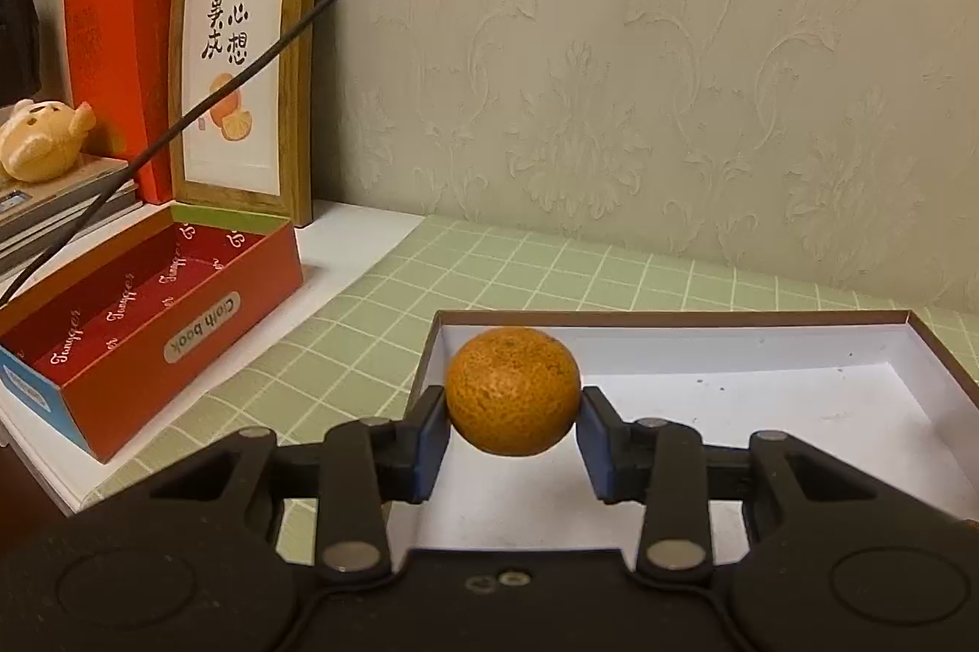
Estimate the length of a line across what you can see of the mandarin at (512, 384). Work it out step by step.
True size ≈ 3.6 cm
Endpoints: (507, 456), (517, 326)
Size in the image = √((517 − 507)² + (456 − 326)²) = 130 px
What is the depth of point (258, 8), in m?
0.494
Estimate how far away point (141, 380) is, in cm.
27.7
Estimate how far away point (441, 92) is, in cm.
52.6
